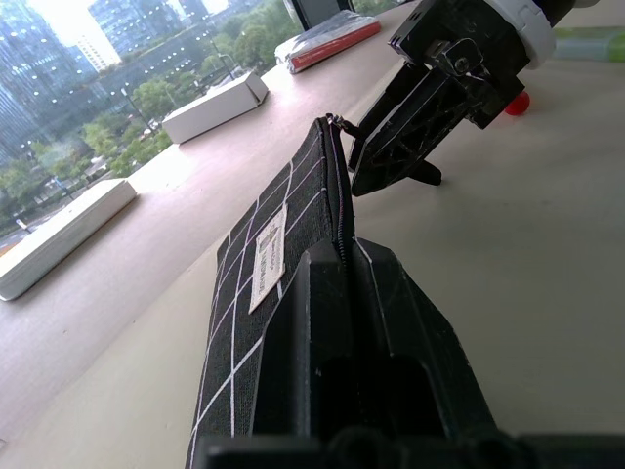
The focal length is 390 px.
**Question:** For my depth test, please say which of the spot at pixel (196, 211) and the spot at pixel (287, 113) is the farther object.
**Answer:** The spot at pixel (287, 113)

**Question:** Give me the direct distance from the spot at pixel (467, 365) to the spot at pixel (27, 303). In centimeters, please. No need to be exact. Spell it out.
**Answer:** Forty-three centimetres

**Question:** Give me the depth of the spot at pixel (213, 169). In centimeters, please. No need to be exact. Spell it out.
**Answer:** Forty-two centimetres

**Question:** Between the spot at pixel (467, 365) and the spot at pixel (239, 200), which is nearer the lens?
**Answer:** The spot at pixel (467, 365)

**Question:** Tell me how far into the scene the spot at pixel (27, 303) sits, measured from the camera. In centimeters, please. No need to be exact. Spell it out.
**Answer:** Thirty-seven centimetres

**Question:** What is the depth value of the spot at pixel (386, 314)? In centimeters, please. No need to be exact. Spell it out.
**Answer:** Seven centimetres

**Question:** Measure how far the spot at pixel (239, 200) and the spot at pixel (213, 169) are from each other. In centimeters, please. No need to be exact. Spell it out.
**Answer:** Twelve centimetres

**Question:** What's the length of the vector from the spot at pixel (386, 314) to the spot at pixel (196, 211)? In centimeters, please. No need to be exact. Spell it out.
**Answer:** Thirty-one centimetres

